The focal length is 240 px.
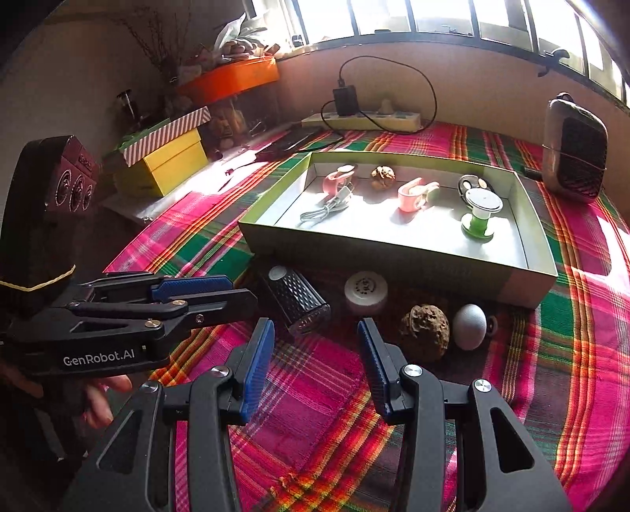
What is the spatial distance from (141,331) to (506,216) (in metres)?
0.287

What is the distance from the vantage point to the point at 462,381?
0.105 meters

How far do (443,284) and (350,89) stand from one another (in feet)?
1.518

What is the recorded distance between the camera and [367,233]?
20.3 cm

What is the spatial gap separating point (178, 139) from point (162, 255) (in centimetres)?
30.7

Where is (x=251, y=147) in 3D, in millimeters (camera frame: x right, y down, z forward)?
(-142, -268, 501)

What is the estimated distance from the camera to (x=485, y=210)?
0.496 ft

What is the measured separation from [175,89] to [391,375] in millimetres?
815

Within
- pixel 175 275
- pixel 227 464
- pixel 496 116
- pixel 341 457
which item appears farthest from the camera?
pixel 496 116

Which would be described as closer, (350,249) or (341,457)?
(341,457)

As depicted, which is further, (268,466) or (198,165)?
(198,165)

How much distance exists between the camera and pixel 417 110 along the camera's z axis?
17.15 inches

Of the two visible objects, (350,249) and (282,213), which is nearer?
(350,249)

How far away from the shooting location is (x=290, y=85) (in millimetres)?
540

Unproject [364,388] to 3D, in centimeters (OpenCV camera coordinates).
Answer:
(2.8, 6.8, 11.9)

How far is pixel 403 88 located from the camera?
1.356ft

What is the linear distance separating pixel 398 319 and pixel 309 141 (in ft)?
1.283

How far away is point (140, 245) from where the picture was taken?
299 mm

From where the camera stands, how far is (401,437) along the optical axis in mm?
95

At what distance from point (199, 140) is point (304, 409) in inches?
21.76

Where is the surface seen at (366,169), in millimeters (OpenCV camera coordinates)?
(61, -108, 259)

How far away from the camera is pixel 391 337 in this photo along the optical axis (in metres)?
0.136

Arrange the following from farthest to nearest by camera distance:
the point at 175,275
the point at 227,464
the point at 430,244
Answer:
1. the point at 175,275
2. the point at 430,244
3. the point at 227,464
